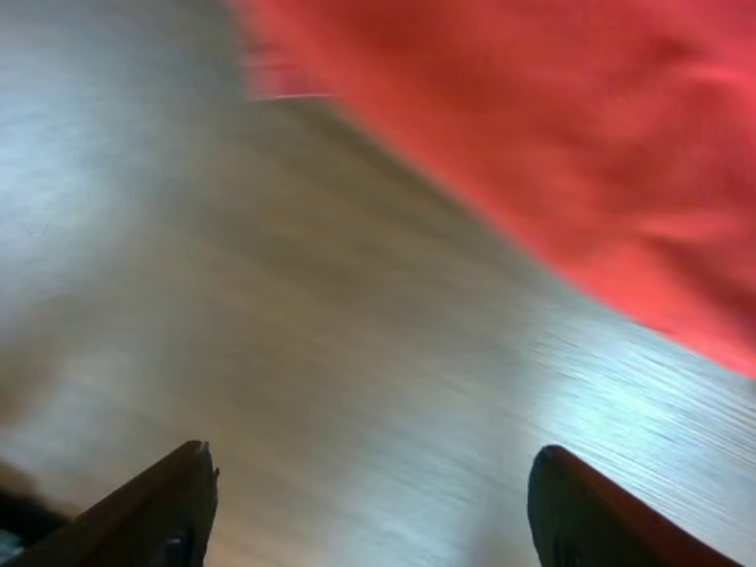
<question>Distance from the jaw tips to the red fabric seen at column 648, row 128 along the approach axis?
(A) 3.3 in
(B) 6.1 in
(C) 11.3 in</question>
<answer>A</answer>
<question>I'm trying to aim at the red fabric seen at column 648, row 128 — tell me the sideways and up/down shift.
(A) 3.2 in to the left / 2.0 in down
(B) 3.2 in to the right / 2.0 in down
(C) 3.2 in to the right / 2.0 in up
(D) 3.2 in to the left / 2.0 in up</question>
<answer>C</answer>
